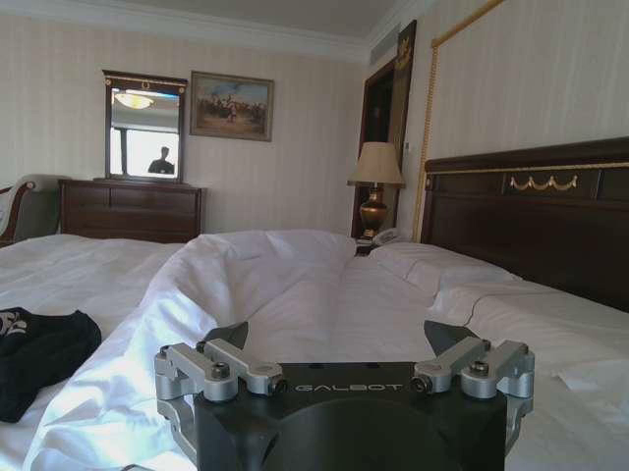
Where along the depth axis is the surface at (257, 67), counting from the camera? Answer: 3.79m
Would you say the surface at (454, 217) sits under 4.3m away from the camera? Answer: yes
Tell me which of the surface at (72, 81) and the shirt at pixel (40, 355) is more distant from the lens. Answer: the surface at (72, 81)
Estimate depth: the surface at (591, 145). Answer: 1.29m
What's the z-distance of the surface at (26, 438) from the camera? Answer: 0.50m
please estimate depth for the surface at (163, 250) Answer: 1.76m
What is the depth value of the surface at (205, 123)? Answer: 3.77m
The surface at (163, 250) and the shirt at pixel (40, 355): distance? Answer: 1.15m
